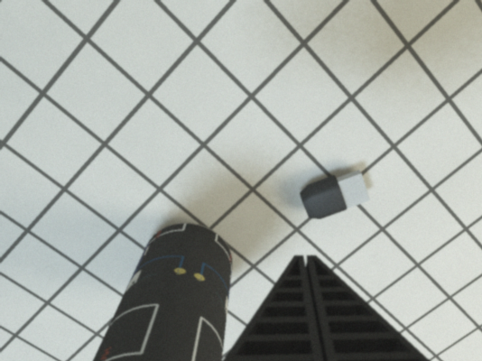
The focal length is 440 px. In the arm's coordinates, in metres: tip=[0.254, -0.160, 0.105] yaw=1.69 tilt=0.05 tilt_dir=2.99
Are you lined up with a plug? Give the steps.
Plug: at (334, 195)
Going straight down, the gripper lands at: (285, 146)
Error right in the picture ≈ 0.025 m
Error up in the picture ≈ -0.023 m
Picture right, in the arm's axes = (cos(yaw), sin(yaw)) = (cos(1.69), sin(1.69)) = (-0.119, 0.993)
Picture up, in the arm's axes = (-sin(yaw), cos(yaw)) = (-0.993, -0.119)
Move = error right · picture right + error up · picture up = 0.025 · (-0.119, 0.993) + (-0.023) · (-0.993, -0.119) = (0.020, 0.028) m
Goal = tip + move = (0.254, -0.160) + (0.020, 0.028) = (0.274, -0.132) m
Length of the move = √(0.020² + 0.028²) = 0.034 m
Lined up (within 0.02 m)? 0.034 ≥ 0.02, so no
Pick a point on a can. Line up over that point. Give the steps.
Can: at (160, 337)
Going straight down, the gripper lands at: (285, 146)
Error right in the picture ≈ -0.054 m
Error up in the picture ≈ -0.045 m
Picture right, in the arm's axes = (cos(yaw), sin(yaw)) = (cos(1.69), sin(1.69)) = (-0.119, 0.993)
Picture up, in the arm's axes = (-sin(yaw), cos(yaw)) = (-0.993, -0.119)
Move = error right · picture right + error up · picture up = -0.054 · (-0.119, 0.993) + (-0.045) · (-0.993, -0.119) = (0.051, -0.048) m
Goal = tip + move = (0.254, -0.160) + (0.051, -0.048) = (0.305, -0.208) m
Length of the move = √(0.051² + (-0.048)²) = 0.070 m
Already lined up (within 0.02 m)? 0.070 ≥ 0.02, so no
